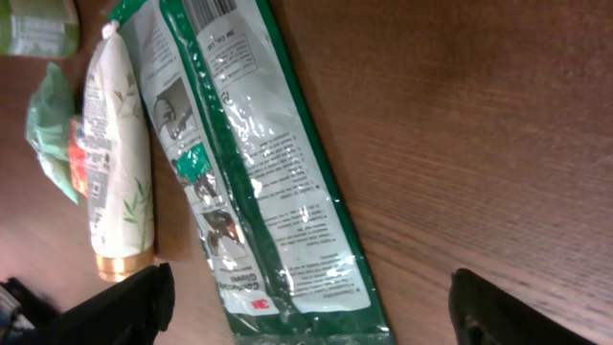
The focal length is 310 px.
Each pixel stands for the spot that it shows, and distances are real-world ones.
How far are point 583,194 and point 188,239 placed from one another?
0.891 feet

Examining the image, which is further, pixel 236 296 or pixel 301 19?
pixel 236 296

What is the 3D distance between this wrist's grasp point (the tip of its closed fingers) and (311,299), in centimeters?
12.0

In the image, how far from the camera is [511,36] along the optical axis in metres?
0.14

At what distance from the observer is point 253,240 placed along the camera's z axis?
0.706ft

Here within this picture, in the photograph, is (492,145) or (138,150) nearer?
(492,145)

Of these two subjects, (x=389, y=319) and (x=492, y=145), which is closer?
(x=492, y=145)

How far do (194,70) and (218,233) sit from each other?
0.380 feet

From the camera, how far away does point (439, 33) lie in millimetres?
147

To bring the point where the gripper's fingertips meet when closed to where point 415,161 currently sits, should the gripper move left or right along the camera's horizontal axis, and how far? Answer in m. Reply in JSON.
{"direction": "right", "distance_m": 0.060}

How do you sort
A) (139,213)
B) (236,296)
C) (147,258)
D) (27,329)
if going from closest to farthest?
(236,296), (139,213), (147,258), (27,329)

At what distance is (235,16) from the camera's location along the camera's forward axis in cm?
18.6

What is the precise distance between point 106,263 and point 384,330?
9.26 inches

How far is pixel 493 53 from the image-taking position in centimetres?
13.9

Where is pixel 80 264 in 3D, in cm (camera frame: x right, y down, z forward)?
(-28.8, 12.0, 39.8)

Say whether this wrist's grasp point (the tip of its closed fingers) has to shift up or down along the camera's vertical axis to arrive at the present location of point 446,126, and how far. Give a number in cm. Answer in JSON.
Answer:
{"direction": "up", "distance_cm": 5.8}

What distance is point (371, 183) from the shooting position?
181 millimetres

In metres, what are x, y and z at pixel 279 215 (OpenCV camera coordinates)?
(-0.016, 0.028, 0.203)

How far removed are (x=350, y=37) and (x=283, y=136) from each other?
0.218 feet

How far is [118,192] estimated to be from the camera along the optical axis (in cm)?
25.1

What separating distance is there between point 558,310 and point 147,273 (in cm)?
18.2

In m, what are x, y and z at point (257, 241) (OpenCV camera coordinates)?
(-0.032, 0.048, 0.214)

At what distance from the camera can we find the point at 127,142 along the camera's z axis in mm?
241

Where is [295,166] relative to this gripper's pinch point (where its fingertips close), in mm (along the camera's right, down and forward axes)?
(-5, -38, 94)

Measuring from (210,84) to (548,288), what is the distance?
0.22 meters

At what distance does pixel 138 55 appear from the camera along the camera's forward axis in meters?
0.23

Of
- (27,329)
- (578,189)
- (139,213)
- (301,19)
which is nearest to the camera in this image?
(578,189)
